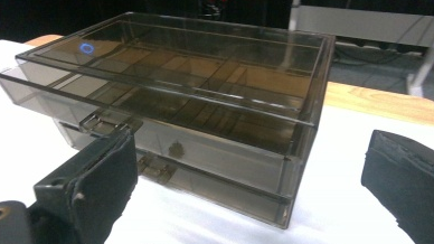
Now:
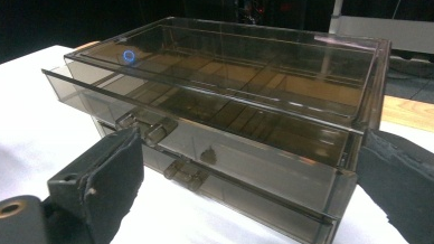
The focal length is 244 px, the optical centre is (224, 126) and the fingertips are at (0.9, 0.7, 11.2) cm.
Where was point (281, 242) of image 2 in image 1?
[247, 224]
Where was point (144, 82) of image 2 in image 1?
[106, 82]
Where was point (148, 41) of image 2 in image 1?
[107, 38]
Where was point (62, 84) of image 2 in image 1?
[15, 86]
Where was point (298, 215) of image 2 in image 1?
[259, 198]
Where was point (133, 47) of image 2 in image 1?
[91, 44]
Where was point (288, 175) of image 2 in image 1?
[248, 164]
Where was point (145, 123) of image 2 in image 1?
[110, 123]
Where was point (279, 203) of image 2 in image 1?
[242, 189]
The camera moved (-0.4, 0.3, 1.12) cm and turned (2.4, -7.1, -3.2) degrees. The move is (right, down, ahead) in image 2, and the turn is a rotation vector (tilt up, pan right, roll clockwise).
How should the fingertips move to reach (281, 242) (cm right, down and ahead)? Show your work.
Same point in image 1: (247, 224)
Lens distortion: small
Without the rotation = (247, 224) rotated by (-2.4, 7.1, 3.2) degrees = (273, 240)
Parallax in x = 273 − 281 = -8 px, too small to triangulate
Estimated depth ≈ 17.0 cm
Right of the camera = (x − centre x) × depth / focal length = (281 − 224) × 17.0 / 244 = 4.0 cm
Down from the camera = (y − centre y) × depth / focal length = (242 − 126) × 17.0 / 244 = 8.1 cm
From the fingertips = (right, down, depth) − fingertips = (4.0, 8.1, 17.0) − (0.9, 0.7, 11.2) = (3.1, 7.4, 5.8) cm
Would closing now pinch that exact spot? no
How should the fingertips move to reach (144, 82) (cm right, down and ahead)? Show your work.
Same point in image 1: (106, 82)
Lens distortion: small
Without the rotation = (106, 82) rotated by (-2.4, 7.1, 3.2) degrees = (144, 89)
Parallax in y = 89 − 82 = 7 px, too small to triangulate
Estimated depth ≈ 16.7 cm
Right of the camera = (x − centre x) × depth / focal length = (144 − 224) × 16.7 / 244 = -5.5 cm
Down from the camera = (y − centre y) × depth / focal length = (82 − 126) × 16.7 / 244 = -3.0 cm
From the fingertips = (right, down, depth) − fingertips = (-5.5, -3.0, 16.7) − (0.9, 0.7, 11.2) = (-6.4, -3.7, 5.5) cm
Would closing now pinch that exact spot? no
